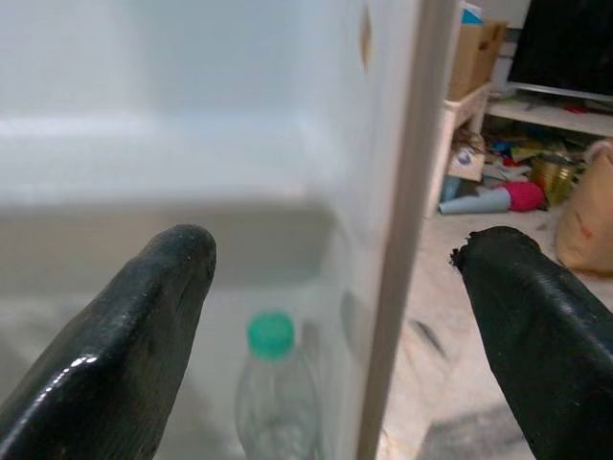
The additional distance from the camera to the bottle located at (272, 382), beyond the spot at (69, 333), is 8.7 in.
The camera sees the spot at (18, 203) at a depth of 6.2 in.
The distance from the camera to the spot at (112, 153) is 7.0 in.
distance from the bottle located at (272, 382) to the spot at (431, 163) is roughly 8.2 in
Depth-wise, of the spot at (333, 413) and the spot at (431, 163), the nearer is the spot at (431, 163).
